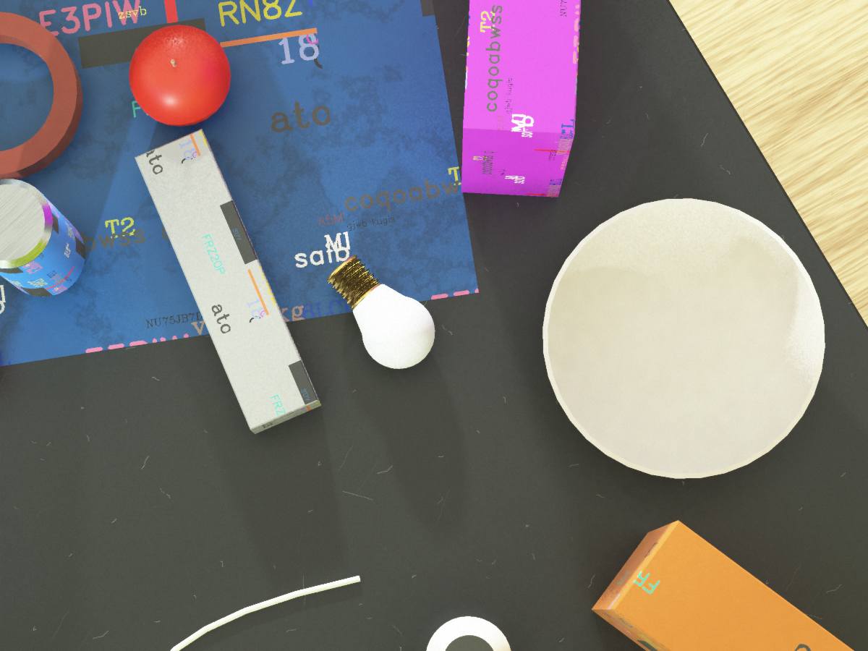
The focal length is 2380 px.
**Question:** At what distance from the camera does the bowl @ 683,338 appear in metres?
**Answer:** 1.51

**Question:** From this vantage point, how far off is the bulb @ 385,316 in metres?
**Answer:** 1.47

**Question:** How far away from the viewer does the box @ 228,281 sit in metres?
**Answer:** 1.48

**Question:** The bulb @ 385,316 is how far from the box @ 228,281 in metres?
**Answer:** 0.10

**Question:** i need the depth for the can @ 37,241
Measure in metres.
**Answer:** 1.39

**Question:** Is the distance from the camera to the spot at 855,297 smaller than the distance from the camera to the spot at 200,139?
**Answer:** No.

